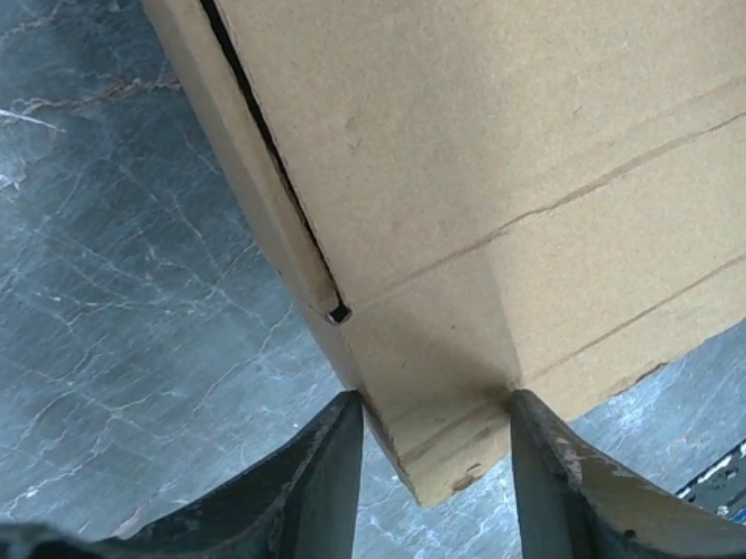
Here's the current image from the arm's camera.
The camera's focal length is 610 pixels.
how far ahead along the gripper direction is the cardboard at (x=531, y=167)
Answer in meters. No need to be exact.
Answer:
0.02 meters
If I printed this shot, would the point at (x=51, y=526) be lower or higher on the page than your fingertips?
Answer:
Lower
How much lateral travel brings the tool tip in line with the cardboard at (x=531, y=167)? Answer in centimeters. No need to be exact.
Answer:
Right 2 centimeters
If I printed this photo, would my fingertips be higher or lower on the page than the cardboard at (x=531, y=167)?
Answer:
Lower
